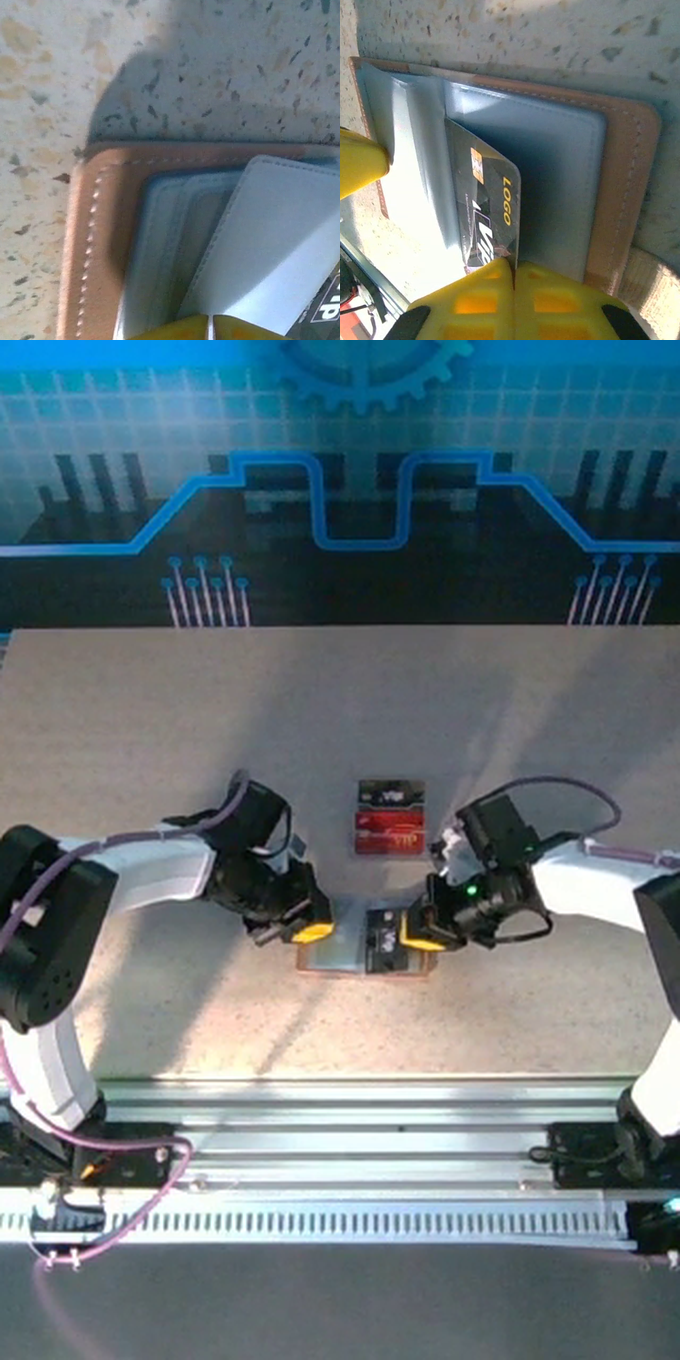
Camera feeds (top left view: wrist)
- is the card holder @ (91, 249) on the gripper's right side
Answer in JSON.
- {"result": false}
